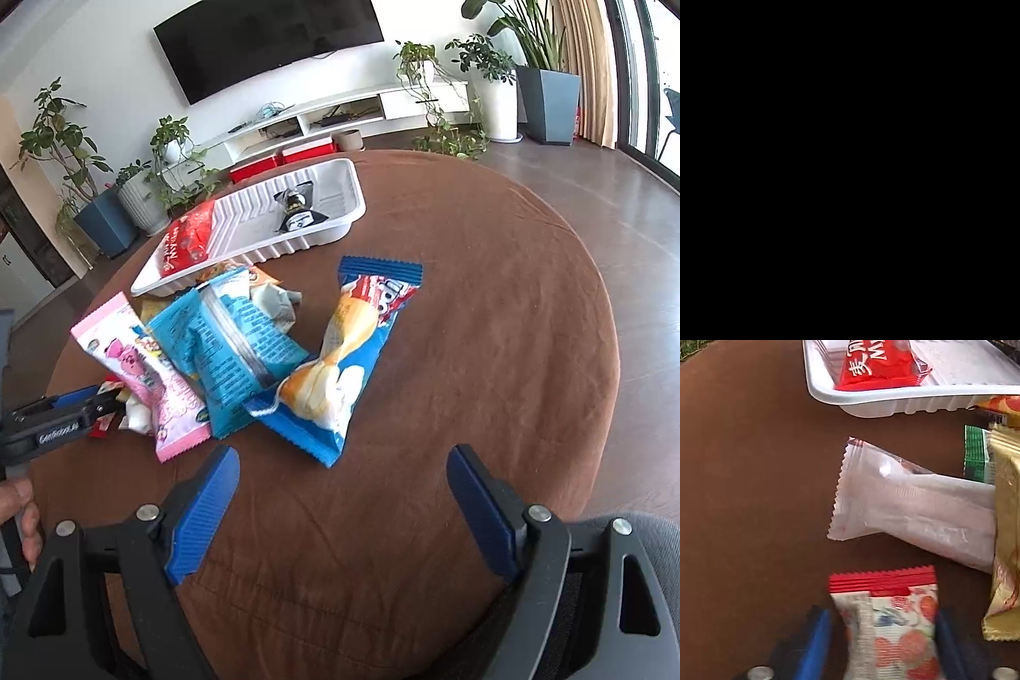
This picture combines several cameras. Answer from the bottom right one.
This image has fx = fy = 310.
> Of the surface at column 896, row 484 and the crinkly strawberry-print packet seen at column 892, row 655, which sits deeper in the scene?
The surface at column 896, row 484 is more distant.
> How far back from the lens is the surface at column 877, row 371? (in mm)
Roughly 201 mm from the viewpoint.
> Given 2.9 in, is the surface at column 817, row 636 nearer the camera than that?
no
